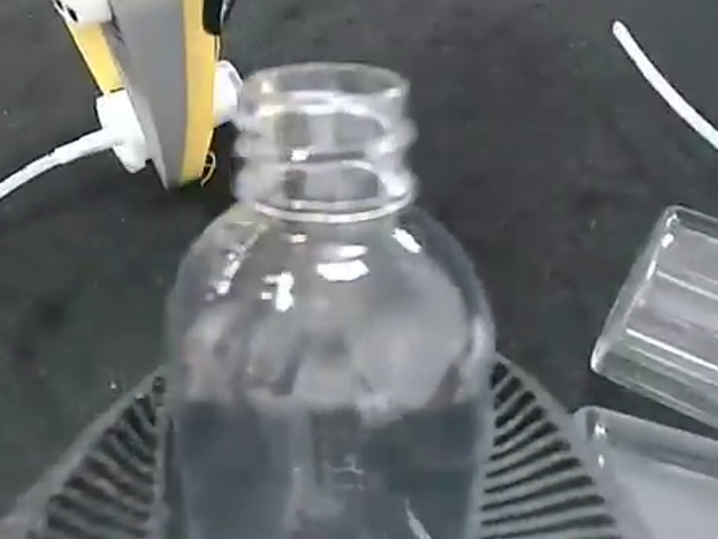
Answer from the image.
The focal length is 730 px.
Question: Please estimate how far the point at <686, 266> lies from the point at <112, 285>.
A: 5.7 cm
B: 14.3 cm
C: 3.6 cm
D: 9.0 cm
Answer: B

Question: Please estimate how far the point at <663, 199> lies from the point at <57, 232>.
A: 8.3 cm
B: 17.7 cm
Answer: B

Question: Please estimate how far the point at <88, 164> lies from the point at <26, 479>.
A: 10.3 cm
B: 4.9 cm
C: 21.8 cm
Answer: A

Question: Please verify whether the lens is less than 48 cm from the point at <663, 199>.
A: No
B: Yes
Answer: B

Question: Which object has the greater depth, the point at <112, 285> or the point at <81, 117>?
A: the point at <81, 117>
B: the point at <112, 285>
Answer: A

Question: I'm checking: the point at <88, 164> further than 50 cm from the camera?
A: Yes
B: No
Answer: B

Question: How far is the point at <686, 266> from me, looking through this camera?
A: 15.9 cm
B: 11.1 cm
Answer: A

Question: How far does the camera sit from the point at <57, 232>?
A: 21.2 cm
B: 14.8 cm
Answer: A

